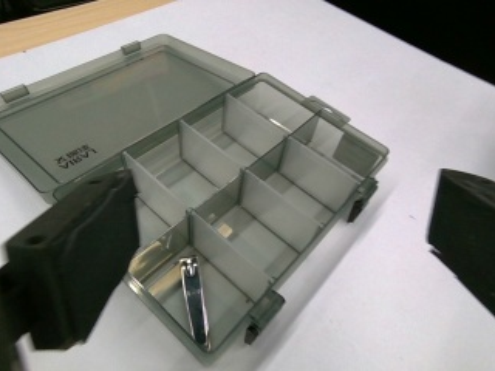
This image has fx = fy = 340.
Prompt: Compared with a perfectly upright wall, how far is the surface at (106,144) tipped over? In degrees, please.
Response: 78

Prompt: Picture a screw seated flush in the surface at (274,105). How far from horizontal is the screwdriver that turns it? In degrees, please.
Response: 1

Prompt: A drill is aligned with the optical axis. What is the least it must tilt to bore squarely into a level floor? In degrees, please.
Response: 39

